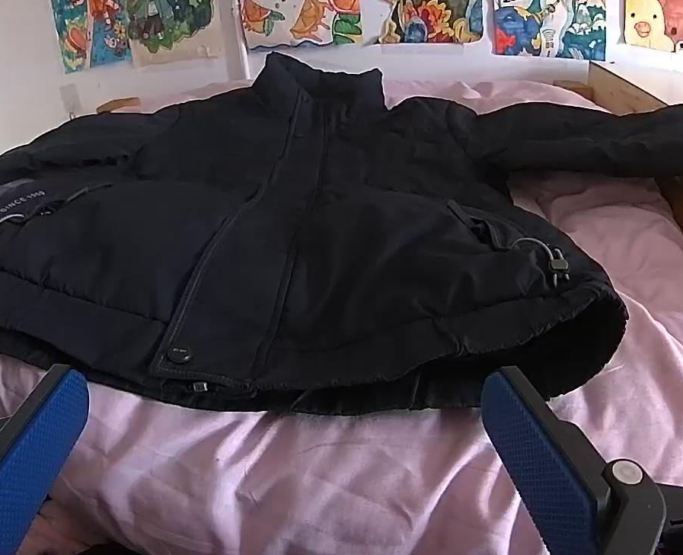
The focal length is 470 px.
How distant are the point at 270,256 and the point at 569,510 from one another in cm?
27.4

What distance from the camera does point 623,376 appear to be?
0.248 meters

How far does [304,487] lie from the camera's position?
22.5cm

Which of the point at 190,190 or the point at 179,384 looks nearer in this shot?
the point at 179,384

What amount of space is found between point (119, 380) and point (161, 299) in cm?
5.6

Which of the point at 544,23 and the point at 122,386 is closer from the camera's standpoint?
the point at 122,386

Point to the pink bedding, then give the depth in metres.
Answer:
[317,505], 0.219 metres

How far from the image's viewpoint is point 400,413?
0.816 ft

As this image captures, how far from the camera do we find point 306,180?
0.556m

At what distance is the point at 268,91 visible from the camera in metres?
0.724

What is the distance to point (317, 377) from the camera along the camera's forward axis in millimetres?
240

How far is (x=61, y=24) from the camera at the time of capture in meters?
0.982

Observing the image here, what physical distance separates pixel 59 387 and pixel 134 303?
0.605 ft

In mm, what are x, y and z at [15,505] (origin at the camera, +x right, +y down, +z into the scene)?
(-59, 46, 65)

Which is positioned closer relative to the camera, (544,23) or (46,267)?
(46,267)

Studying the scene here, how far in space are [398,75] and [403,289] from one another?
79.6 centimetres

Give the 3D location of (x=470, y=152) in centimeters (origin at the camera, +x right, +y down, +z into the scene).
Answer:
(17.1, -15.9, 58.2)

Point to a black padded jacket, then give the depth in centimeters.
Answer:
(279, 254), 33.0 centimeters

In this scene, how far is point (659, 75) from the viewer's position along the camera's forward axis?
2.591ft
